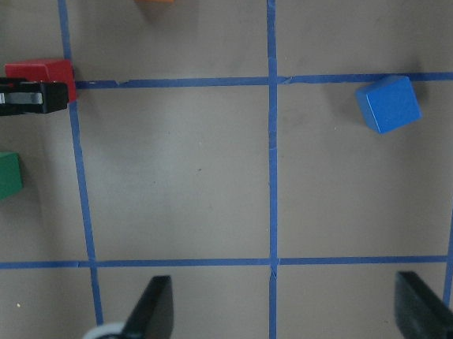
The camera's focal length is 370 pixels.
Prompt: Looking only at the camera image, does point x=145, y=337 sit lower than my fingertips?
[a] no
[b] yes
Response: [b] yes

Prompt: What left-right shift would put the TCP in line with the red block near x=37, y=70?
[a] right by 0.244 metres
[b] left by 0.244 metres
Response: [b] left by 0.244 metres

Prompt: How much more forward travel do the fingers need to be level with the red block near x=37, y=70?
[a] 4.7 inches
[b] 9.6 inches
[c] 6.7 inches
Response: [b] 9.6 inches

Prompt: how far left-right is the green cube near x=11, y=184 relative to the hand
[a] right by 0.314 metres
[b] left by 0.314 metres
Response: [b] left by 0.314 metres

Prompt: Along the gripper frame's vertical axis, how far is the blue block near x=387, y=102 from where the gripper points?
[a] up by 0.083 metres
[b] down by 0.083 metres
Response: [a] up by 0.083 metres

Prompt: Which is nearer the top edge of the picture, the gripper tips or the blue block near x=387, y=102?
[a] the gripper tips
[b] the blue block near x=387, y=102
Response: [b] the blue block near x=387, y=102

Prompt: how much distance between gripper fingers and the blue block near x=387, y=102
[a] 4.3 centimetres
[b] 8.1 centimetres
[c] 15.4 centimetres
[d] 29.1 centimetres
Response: [d] 29.1 centimetres

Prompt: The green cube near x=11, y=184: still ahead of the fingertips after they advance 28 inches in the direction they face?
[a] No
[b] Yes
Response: [a] No

